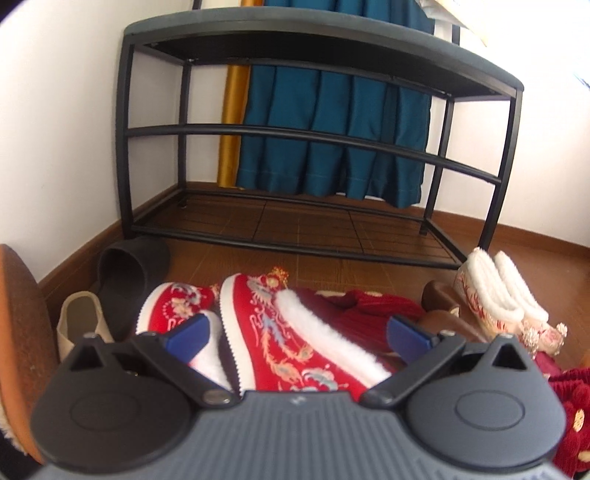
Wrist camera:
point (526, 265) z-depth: 0.729 m
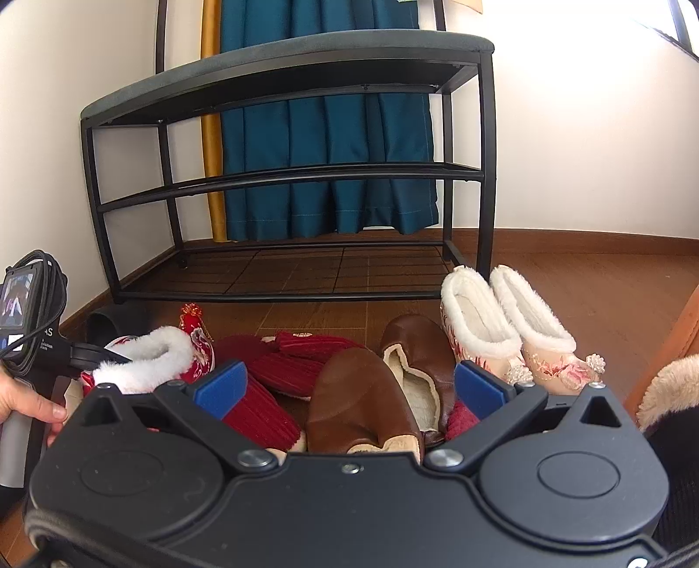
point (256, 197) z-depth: 0.813 m
